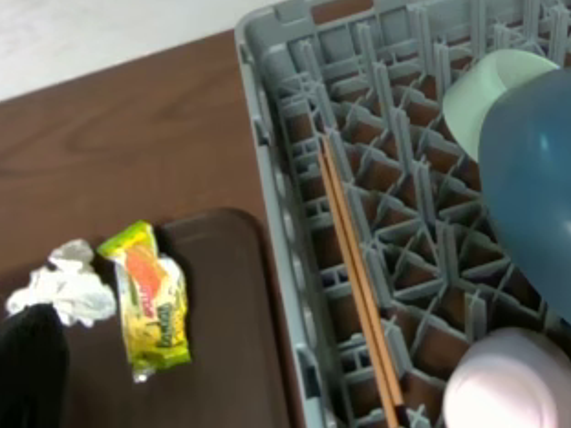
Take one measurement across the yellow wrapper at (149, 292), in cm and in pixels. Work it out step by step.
Actual size ≈ 12.1 cm
Edge pixels: (131, 225), (169, 367)
Size in pixels = √((169 − 131)² + (367 − 225)²) = 147 px
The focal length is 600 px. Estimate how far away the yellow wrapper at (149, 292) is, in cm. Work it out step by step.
Depth = focal length × actual size / size in pixels = 600 × 12.1 / 147 = 49.4 cm
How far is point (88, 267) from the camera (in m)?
0.49
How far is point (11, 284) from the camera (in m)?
0.53
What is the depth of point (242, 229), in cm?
51.6
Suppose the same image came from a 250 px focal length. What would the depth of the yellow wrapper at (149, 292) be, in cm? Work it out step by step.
Depth = focal length × actual size / size in pixels = 250 × 12.1 / 147 = 20.6 cm
